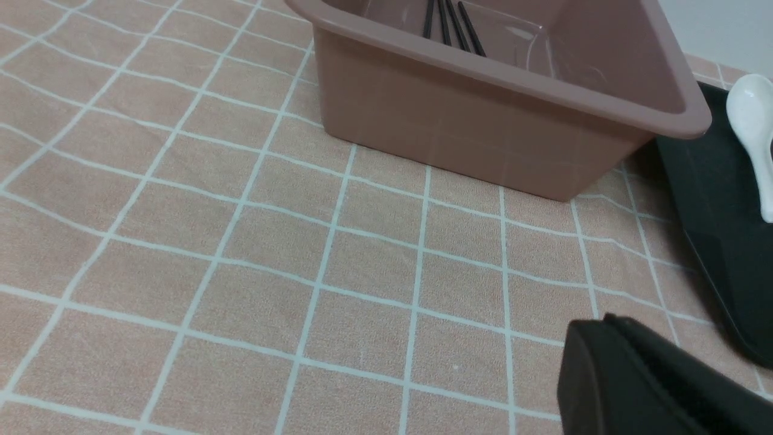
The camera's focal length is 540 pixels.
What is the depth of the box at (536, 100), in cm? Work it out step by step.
Real span ≈ 20.2 cm
Endpoints: (320, 100), (704, 100)
Apparent span = 704 − 320 = 384 px
Distance = focal length × real span / apparent span = 540 × 20.2 / 384 = 28.4 cm
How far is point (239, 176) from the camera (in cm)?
28.3
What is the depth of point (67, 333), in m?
0.21
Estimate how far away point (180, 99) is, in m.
0.31
